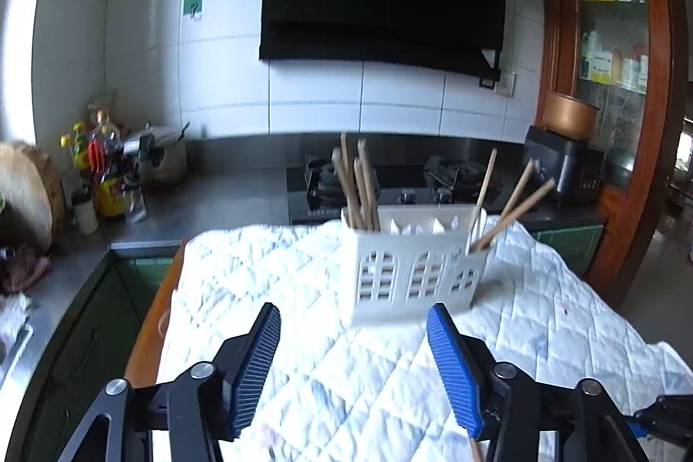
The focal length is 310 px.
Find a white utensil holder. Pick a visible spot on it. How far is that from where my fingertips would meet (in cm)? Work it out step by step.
Where the fingertips would meet: at (352, 311), depth ≈ 13.1 cm
White utensil holder: at (393, 276), depth ≈ 36.4 cm
Forward = object depth − fingertip depth = 36.4 − 13.1 = 23.3 cm
Right of the fingertips ≈ 4.8 cm
Down from the fingertips ≈ 2.0 cm
Straight-line distance = √(forward² + right² + down²) = √(23.3² + 4.8² + 2.0²) = 23.9 cm
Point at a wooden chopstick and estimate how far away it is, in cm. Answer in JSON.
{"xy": [547, 187], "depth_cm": 29.6}
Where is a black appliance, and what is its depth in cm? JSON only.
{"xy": [570, 162], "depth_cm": 83.8}
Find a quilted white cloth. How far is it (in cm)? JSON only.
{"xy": [354, 460], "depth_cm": 23.3}
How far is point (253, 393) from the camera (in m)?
0.078
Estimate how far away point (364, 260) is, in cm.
34.9
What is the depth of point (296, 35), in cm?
85.1
